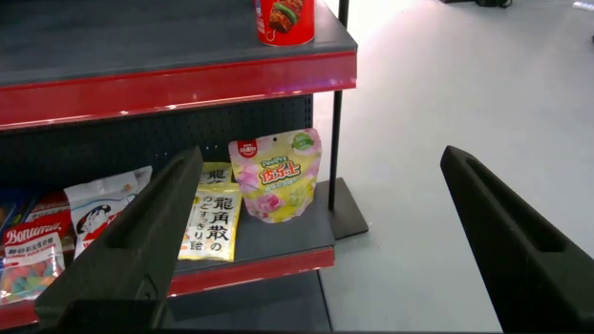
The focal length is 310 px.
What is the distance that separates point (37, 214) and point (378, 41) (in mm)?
2435

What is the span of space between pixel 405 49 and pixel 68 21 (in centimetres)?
237.9

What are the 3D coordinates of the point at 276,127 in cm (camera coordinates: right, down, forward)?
(-5.3, -10.0, 80.6)

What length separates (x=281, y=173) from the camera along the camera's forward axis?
2.074 feet

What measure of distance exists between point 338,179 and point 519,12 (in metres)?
2.776

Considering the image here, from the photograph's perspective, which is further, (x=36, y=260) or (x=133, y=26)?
(x=36, y=260)

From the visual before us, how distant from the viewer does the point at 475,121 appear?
5.976 ft

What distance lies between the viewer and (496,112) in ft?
6.161

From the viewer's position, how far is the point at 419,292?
1.127 meters

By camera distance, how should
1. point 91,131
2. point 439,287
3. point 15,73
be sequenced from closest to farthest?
point 15,73 < point 91,131 < point 439,287

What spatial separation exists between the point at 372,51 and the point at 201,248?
2.165 metres

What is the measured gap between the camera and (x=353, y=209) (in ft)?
4.411

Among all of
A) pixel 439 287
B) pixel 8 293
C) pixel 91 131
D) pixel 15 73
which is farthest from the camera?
pixel 439 287

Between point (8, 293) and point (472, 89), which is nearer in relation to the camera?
point (8, 293)

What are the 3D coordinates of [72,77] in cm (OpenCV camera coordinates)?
(-22.4, -8.9, 31.4)

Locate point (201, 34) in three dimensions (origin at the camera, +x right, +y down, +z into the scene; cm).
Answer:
(-11.7, -16.2, 38.7)

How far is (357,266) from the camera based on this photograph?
119.9 centimetres

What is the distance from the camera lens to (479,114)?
1871mm

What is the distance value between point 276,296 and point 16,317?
624mm

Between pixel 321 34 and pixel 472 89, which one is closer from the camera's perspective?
pixel 321 34

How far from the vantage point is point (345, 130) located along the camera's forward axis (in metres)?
1.774

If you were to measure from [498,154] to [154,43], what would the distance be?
1.751 m

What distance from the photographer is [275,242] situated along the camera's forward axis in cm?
67.6
